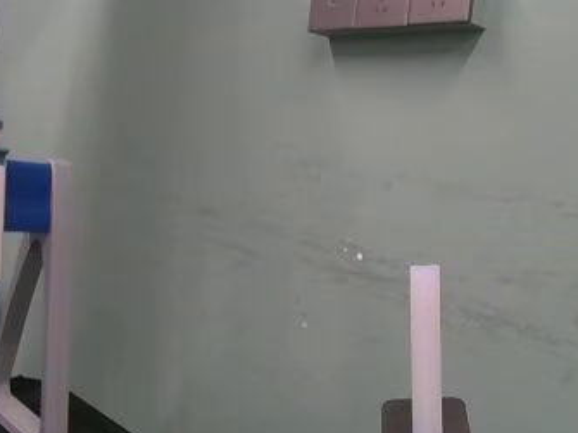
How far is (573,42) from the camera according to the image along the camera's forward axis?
0.679m

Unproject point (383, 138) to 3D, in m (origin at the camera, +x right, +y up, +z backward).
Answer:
(0.123, 0.101, -0.871)

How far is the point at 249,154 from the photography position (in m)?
1.075

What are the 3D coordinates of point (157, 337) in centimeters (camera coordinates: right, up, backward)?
(-22.4, -20.9, -123.9)

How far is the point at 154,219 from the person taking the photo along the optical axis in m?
1.264

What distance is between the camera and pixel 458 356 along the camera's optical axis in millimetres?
774

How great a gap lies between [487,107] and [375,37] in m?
0.208

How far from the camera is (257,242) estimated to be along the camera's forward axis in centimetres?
105.0

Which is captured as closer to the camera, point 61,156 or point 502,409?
point 502,409

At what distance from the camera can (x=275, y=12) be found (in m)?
1.044

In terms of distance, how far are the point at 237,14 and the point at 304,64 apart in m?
0.198

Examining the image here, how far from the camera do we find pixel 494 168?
74.7 centimetres

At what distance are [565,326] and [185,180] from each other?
718mm

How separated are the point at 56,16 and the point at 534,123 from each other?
4.151 ft

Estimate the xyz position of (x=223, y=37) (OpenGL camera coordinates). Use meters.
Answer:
(-0.107, 0.299, -1.140)

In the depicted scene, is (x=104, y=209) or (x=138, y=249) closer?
(x=138, y=249)

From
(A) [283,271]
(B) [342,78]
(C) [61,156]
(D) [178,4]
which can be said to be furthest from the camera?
(C) [61,156]

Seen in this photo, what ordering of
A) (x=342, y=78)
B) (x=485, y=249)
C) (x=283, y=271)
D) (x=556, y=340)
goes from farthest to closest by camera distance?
1. (x=283, y=271)
2. (x=342, y=78)
3. (x=485, y=249)
4. (x=556, y=340)

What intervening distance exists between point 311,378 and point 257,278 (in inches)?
7.01

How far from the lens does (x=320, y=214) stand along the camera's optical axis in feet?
3.127

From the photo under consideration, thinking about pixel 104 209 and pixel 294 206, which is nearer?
pixel 294 206

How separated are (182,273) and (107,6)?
61.9 cm

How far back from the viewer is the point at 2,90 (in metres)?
1.829
